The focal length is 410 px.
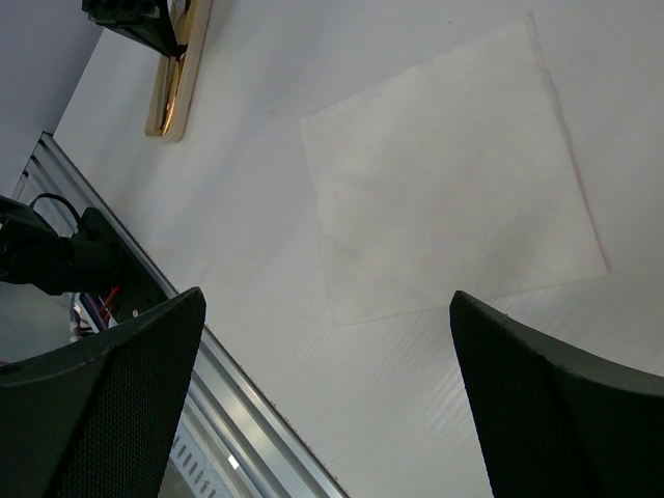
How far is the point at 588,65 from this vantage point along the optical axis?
270 mm

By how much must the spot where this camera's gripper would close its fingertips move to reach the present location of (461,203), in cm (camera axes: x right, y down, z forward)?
(9.8, -5.1, 15.2)

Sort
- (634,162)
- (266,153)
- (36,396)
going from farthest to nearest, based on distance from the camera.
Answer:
(266,153)
(634,162)
(36,396)

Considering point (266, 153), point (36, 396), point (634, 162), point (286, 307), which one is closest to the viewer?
point (36, 396)

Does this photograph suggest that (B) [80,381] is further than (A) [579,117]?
No

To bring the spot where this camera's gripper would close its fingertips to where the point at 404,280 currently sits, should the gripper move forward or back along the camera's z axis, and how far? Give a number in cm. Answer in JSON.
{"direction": "forward", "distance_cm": 16.7}

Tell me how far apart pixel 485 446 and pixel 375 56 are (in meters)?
0.327

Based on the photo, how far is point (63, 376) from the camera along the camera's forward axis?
72 mm

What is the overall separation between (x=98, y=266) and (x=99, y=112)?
0.820 ft

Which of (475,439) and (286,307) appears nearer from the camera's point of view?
(475,439)

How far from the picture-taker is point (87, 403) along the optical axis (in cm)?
7.9

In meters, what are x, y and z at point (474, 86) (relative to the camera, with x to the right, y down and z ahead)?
(0.107, -0.123, 0.306)

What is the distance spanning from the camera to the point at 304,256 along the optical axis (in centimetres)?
36.5

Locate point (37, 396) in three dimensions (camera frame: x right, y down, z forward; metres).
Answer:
(-0.048, 0.024, 0.065)

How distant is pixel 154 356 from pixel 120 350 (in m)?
0.018

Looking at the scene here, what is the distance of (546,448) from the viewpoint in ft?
0.273

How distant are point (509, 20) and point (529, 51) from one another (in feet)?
0.102

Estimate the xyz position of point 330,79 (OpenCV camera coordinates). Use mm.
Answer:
(-3, -156, 374)

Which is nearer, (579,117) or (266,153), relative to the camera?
(579,117)

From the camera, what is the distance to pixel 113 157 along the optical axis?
53.7 cm

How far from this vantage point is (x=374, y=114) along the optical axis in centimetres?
34.7

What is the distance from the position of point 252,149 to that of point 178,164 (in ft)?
0.363

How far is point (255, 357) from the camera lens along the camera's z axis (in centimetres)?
38.0

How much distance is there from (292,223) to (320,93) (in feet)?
0.406

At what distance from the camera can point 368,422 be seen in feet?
1.043

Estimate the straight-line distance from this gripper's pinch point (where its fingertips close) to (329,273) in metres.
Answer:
0.202

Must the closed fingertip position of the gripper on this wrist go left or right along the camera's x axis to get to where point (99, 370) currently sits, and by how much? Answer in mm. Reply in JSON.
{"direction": "left", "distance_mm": 45}
